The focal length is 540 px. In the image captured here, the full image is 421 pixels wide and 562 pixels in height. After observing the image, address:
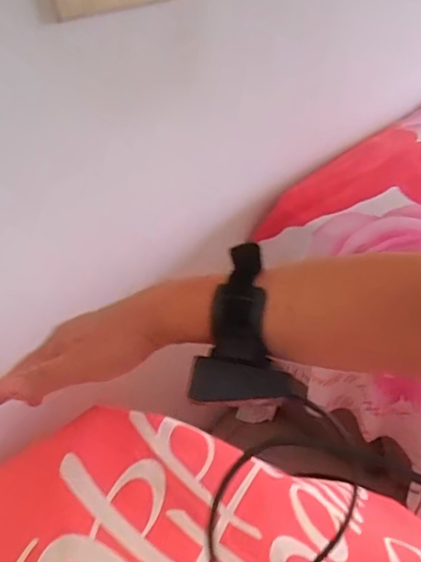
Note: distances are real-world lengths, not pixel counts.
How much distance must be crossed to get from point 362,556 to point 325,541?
0.034 m

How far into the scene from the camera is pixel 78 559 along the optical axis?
1.173 ft

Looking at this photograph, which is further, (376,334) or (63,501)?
(63,501)

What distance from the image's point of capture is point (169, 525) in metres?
0.382

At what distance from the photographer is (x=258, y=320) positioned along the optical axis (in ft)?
1.208

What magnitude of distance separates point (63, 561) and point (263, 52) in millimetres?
1178

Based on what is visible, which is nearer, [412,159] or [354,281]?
[354,281]

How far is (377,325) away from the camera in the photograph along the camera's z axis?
347 millimetres

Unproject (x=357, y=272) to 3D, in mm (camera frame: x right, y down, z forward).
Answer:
(97, -6, 350)

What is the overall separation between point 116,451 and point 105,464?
0.48 inches

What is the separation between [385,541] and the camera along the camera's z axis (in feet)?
1.390

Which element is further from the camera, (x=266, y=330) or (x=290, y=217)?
(x=290, y=217)

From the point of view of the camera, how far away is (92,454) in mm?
413

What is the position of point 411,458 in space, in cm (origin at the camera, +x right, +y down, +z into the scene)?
(23.9, 21.0, 64.2)

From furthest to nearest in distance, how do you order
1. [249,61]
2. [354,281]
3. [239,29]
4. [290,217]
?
[249,61], [239,29], [290,217], [354,281]

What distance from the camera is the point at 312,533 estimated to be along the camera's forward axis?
397 mm

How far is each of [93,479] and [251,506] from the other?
11.5cm

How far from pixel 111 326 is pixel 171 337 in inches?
1.70

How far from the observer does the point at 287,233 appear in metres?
0.623

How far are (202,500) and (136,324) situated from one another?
0.441 ft

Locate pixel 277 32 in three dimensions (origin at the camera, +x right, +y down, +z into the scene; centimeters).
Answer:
(14.8, -54.9, 115.3)

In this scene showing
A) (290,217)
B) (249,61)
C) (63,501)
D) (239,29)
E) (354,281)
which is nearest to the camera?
(354,281)

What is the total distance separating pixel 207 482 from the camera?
0.405m
